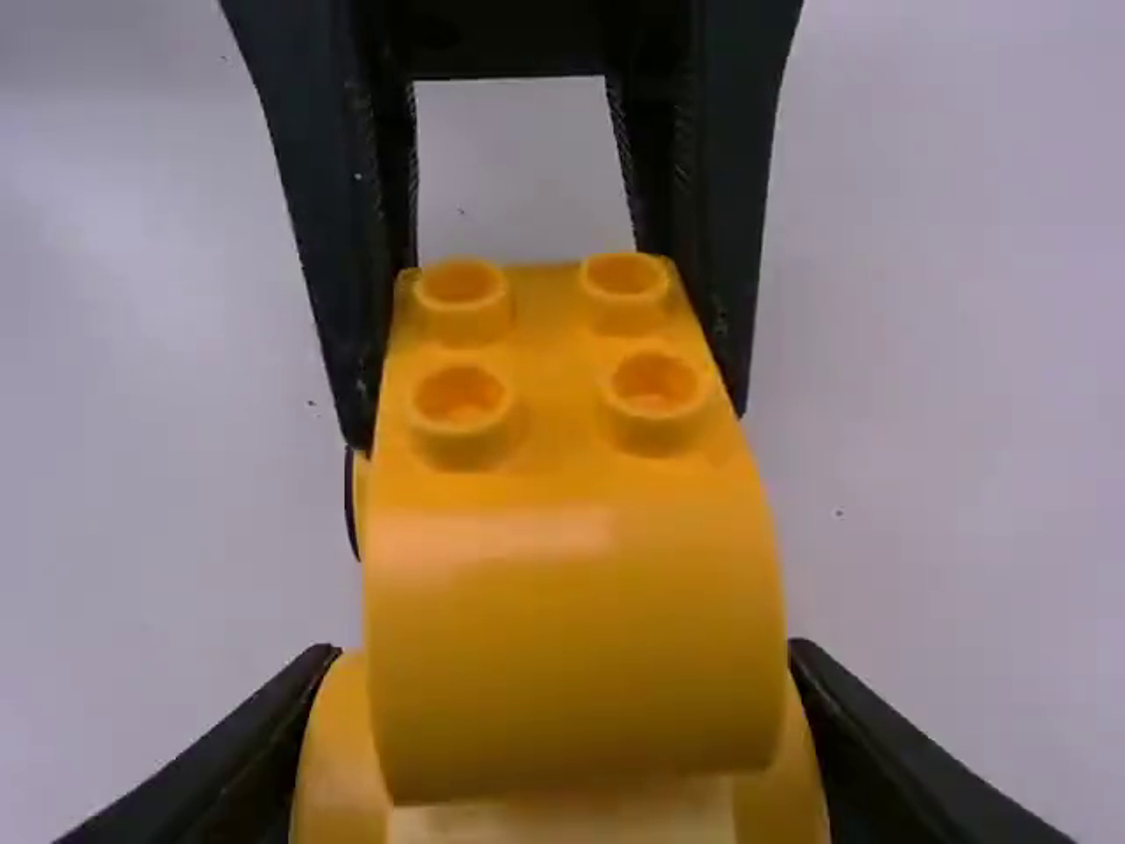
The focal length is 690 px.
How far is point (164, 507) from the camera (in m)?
0.130
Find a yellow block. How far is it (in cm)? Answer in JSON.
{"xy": [575, 625], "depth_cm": 5.5}
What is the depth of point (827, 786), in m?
0.063
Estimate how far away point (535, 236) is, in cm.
18.3
